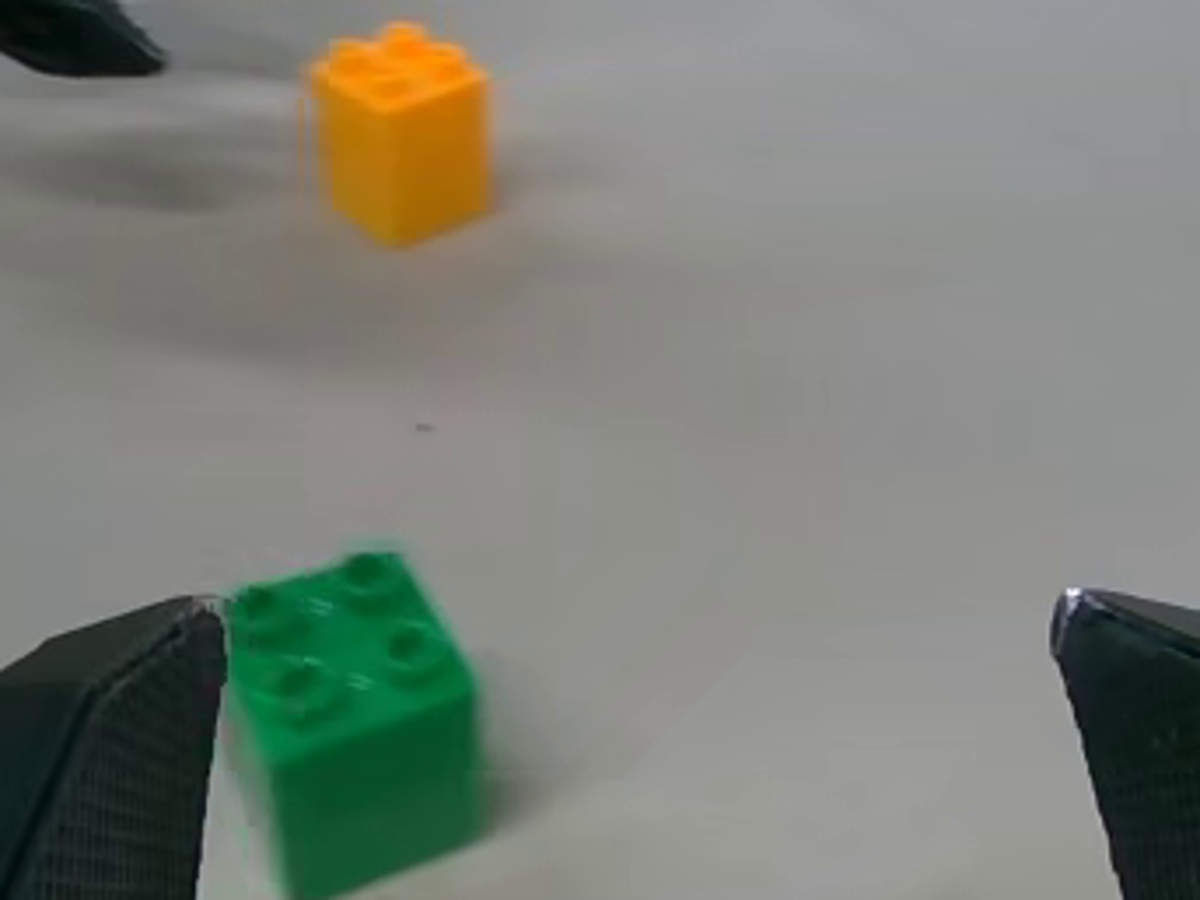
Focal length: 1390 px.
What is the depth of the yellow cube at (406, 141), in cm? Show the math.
Actual span ≈ 5.0 cm
Edge pixels: (391, 27), (419, 239)
Apparent span = √((419 - 391)² + (239 - 27)²) = 214 px
Distance = focal length · actual span / apparent span = 1390 · 5.0 / 214 = 32.5 cm
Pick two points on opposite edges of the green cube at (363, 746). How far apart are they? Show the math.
Actual span ≈ 4.5 cm
Edge pixels: (297, 578), (410, 865)
Apparent span = √((410 - 297)² + (865 - 578)²) = 308 px
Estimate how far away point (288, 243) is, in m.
0.33
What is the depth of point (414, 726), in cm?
18.4
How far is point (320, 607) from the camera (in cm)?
19.4
